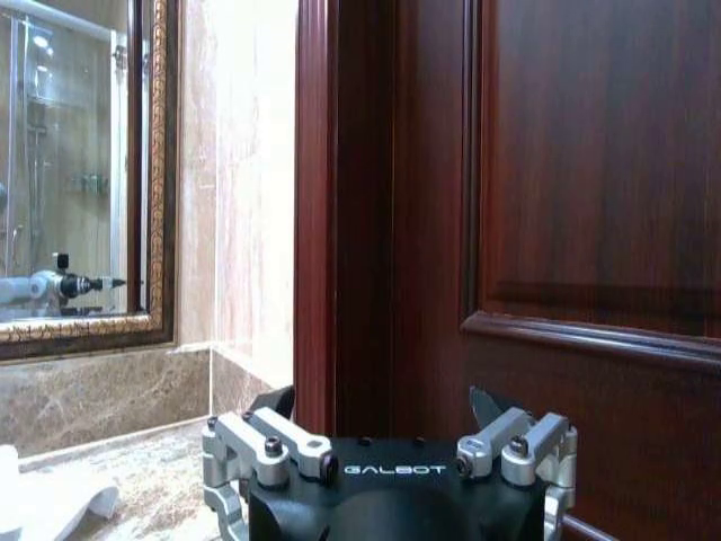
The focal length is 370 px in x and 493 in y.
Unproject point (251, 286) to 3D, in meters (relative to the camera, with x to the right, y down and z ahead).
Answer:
(-0.204, 0.015, 0.676)

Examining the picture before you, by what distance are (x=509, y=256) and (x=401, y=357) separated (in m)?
0.187

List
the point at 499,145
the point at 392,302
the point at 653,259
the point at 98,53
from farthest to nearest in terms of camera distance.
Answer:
the point at 98,53 > the point at 392,302 > the point at 499,145 > the point at 653,259

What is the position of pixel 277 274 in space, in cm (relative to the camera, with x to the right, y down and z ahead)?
(-13.8, -0.2, 59.6)

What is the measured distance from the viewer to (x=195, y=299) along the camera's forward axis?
0.798 m

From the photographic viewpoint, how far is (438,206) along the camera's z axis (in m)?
0.464

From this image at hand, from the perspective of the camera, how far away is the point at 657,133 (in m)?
0.294

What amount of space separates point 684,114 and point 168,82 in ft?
2.645

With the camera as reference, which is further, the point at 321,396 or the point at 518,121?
the point at 321,396

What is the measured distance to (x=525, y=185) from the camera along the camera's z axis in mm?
378

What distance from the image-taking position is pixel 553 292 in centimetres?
35.6

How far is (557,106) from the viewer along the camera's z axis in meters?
0.354

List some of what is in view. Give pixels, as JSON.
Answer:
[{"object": "towel", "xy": [51, 500]}]

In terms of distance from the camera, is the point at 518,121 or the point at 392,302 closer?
the point at 518,121

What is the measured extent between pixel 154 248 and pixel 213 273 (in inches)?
5.11

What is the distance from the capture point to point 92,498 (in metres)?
0.476

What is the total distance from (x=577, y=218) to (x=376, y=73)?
11.82 inches

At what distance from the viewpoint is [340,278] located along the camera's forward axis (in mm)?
479
